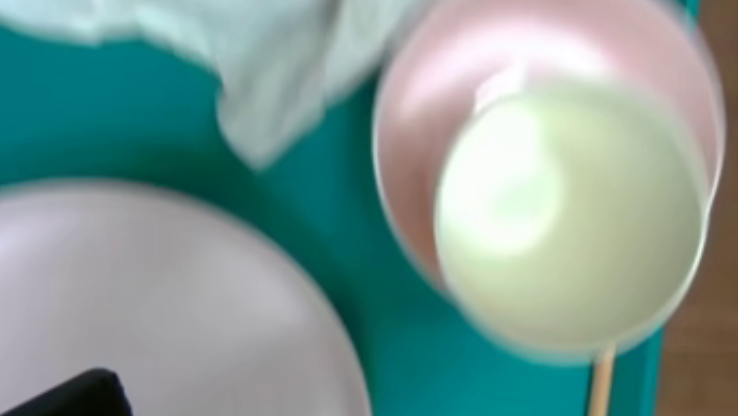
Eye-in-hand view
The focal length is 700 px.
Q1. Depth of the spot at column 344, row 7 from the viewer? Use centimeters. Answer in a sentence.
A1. Seen from the camera, the spot at column 344, row 7 lies at a depth of 21.5 centimeters.

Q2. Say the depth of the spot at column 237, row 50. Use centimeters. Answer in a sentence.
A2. The estimated depth of the spot at column 237, row 50 from the camera is 23.8 centimeters.

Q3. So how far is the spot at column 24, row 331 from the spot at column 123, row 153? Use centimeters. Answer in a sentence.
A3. Taking depth into account, the spot at column 24, row 331 and the spot at column 123, row 153 are 6.9 centimeters apart.

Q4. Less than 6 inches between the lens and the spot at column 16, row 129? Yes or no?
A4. No

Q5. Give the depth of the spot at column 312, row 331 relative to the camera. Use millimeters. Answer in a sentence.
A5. Seen from the camera, the spot at column 312, row 331 lies at a depth of 265 millimeters.

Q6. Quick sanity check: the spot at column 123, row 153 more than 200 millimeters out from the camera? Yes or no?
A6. Yes

